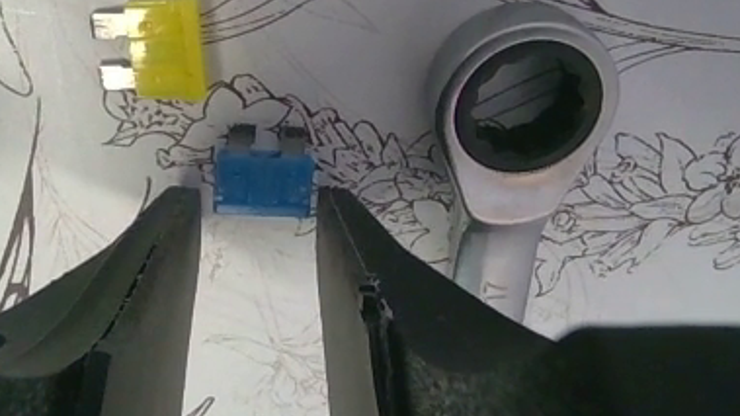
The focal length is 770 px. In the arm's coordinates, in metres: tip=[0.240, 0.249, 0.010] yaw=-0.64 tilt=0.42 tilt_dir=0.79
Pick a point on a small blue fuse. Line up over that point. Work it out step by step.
Small blue fuse: pixel (270, 184)
Spot straight below the gripper: (240, 204)
Offset right in the image ~ 0.006 m
Offset up in the image ~ 0.007 m
Image right, in the arm's axes = (cos(yaw), sin(yaw)) = (cos(-0.64), sin(-0.64)) = (0.802, -0.597)
Image up, in the arm's axes = (-sin(yaw), cos(yaw)) = (0.597, 0.802)
Move = offset right * image right + offset up * image up = 0.006 * (0.802, -0.597) + 0.007 * (0.597, 0.802) = (0.009, 0.002) m
Target = tip + move = (0.240, 0.249) + (0.009, 0.002) = (0.249, 0.251) m
Length of the move = sqrt(0.009**2 + 0.002**2) = 0.009 m
Lined up before the move (within 0.02 m)? 0.009 < 0.02, so yes
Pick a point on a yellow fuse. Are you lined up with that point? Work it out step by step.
Yellow fuse: pixel (161, 24)
Spot straight below the gripper: (240, 204)
Offset right in the image ~ -0.013 m
Offset up in the image ~ 0.038 m
Image right, in the arm's axes = (cos(yaw), sin(yaw)) = (cos(-0.64), sin(-0.64)) = (0.802, -0.597)
Image up, in the arm's axes = (-sin(yaw), cos(yaw)) = (0.597, 0.802)
Move = offset right * image right + offset up * image up = -0.013 * (0.802, -0.597) + 0.038 * (0.597, 0.802) = (0.012, 0.038) m
Target = tip + move = (0.240, 0.249) + (0.012, 0.038) = (0.252, 0.287) m
Length of the move = sqrt(0.012**2 + 0.038**2) = 0.040 m
Lined up (within 0.02 m)? 0.040 >= 0.02, so no
